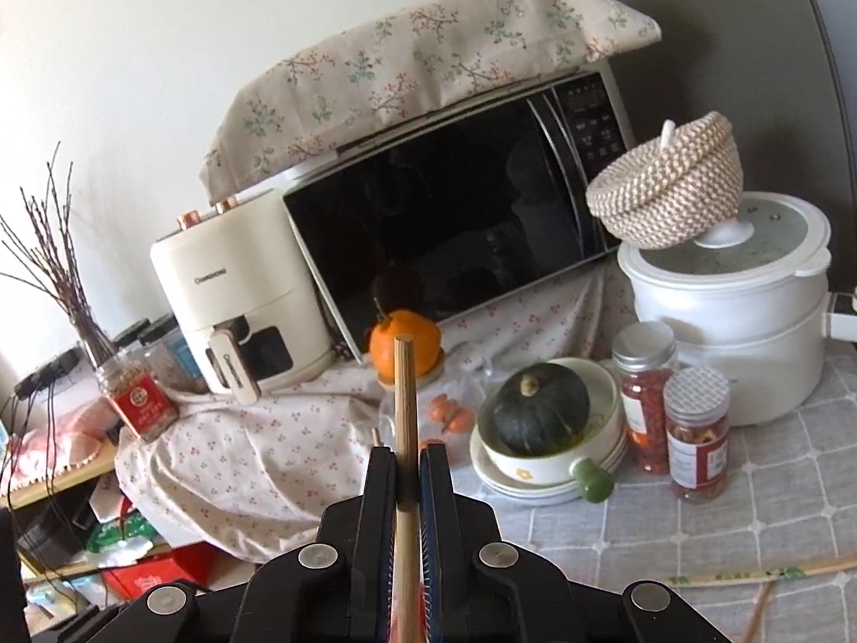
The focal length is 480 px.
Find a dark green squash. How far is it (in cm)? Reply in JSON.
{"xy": [542, 406], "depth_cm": 44.3}
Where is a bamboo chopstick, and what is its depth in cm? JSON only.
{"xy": [706, 577], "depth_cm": 29.6}
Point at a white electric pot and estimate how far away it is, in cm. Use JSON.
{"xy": [747, 305], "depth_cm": 33.8}
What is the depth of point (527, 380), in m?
0.461
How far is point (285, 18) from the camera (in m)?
0.764
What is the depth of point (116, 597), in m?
0.883
